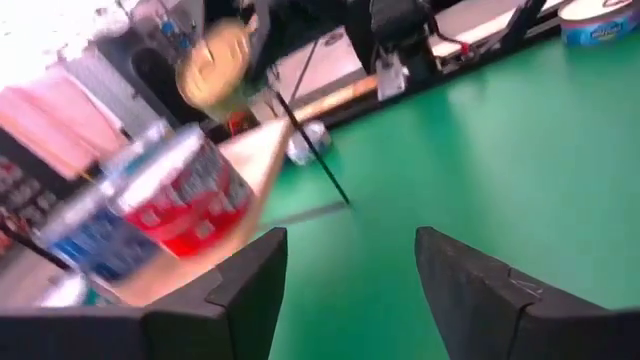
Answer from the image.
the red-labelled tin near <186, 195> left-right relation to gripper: left
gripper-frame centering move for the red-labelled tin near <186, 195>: left by 106 millimeters, down by 30 millimeters
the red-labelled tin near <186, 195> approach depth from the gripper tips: 113 millimeters
